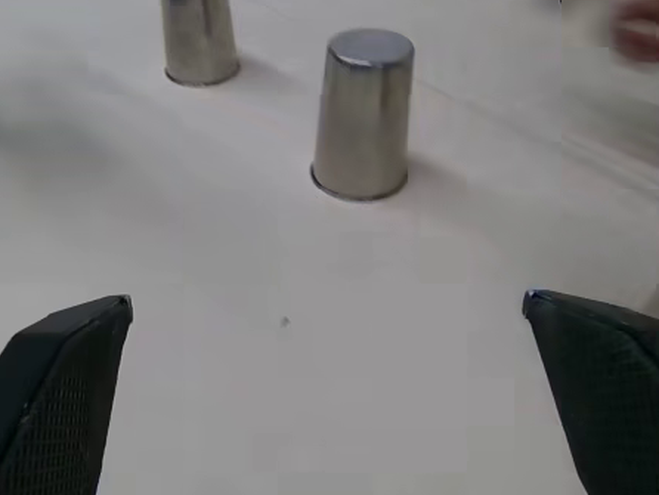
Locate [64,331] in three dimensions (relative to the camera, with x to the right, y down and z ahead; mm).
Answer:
(-36, 11, 75)

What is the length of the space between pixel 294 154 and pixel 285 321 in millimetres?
132

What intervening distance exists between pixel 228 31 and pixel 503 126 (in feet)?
0.648

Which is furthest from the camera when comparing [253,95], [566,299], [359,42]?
[253,95]

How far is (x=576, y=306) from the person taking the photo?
0.093 metres

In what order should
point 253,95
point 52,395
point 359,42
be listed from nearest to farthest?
point 52,395 < point 359,42 < point 253,95

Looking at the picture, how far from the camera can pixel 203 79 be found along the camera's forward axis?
41.0cm

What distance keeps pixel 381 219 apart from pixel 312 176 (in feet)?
0.168

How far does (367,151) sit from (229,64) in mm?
165

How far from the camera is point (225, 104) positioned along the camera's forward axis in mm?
395

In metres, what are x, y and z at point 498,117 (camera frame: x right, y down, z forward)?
(0.109, -0.085, 0.393)

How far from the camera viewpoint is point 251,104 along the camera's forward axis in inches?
15.58

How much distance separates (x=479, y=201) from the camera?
32.7cm

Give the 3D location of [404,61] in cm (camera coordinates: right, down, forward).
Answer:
(3.6, -9.0, 28.9)

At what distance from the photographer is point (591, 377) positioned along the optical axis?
0.283 feet

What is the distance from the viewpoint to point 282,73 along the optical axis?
43.0 centimetres

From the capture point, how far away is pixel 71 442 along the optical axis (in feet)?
0.231

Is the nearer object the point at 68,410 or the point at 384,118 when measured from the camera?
the point at 68,410

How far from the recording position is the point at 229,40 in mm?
412

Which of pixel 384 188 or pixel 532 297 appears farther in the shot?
pixel 384 188

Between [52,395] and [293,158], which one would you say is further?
[293,158]

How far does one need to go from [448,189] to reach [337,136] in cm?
7.1

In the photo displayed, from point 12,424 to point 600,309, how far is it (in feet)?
0.266
